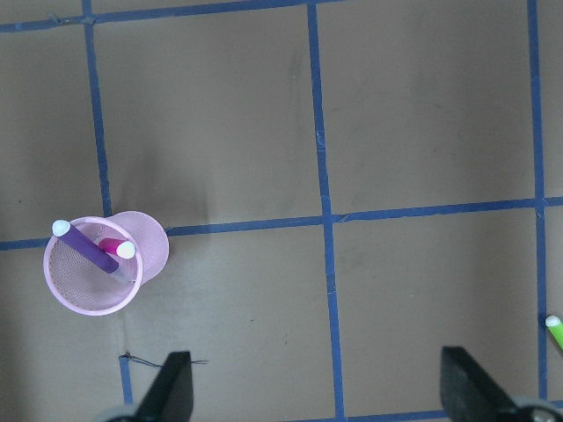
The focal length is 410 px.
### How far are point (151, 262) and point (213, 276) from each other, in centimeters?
8.4

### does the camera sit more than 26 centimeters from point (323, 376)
yes

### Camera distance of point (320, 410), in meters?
0.478

